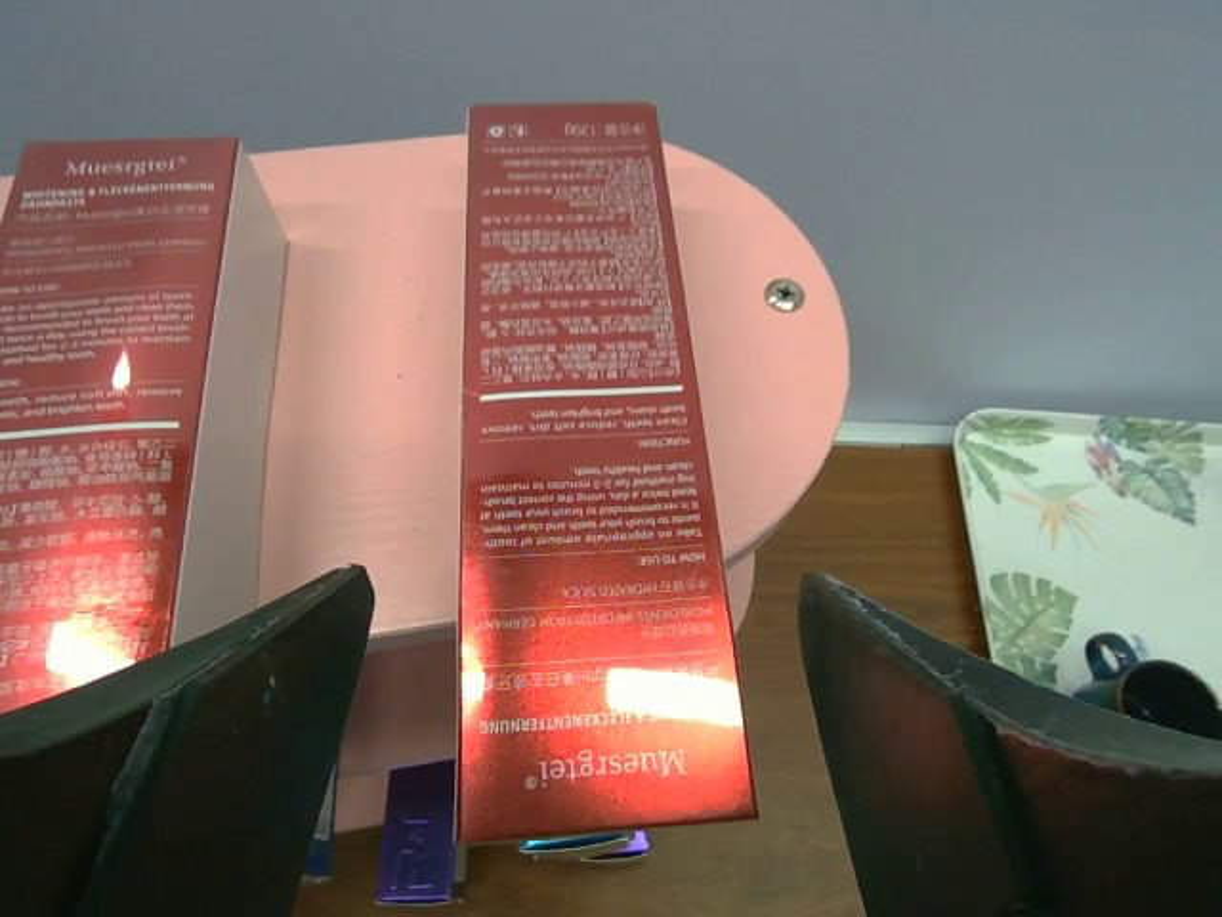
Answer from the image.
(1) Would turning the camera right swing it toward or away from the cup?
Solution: toward
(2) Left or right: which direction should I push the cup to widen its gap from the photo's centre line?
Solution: right
